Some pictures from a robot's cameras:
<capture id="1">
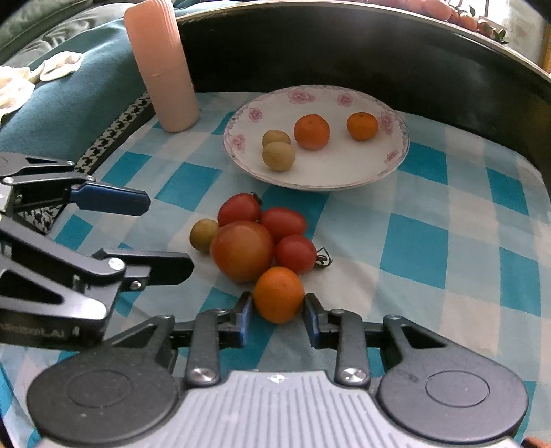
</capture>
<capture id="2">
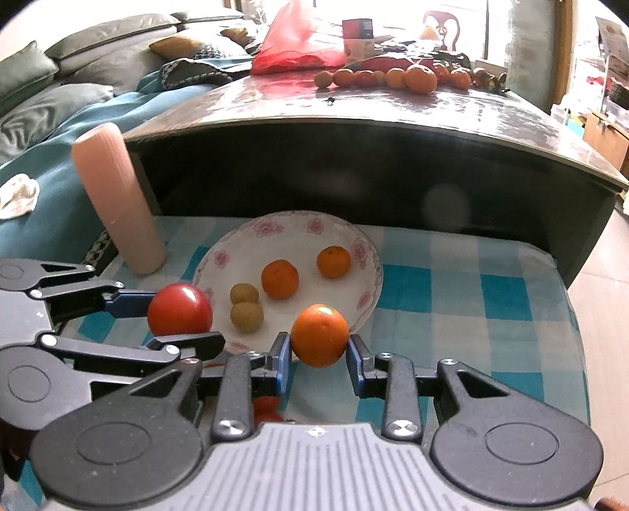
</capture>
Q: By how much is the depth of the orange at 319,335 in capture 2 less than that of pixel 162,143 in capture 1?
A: 16.3 centimeters
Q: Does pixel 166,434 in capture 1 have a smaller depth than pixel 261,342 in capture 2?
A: Yep
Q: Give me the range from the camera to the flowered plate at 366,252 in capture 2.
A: 28.1 centimeters
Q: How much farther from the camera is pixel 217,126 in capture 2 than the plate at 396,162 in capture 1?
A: 8.0 centimeters
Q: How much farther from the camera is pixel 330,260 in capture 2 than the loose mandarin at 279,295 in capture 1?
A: 14.7 centimeters
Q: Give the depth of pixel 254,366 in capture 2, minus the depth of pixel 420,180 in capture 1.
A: -11.4 centimeters
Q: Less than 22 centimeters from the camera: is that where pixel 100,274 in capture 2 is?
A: Nope
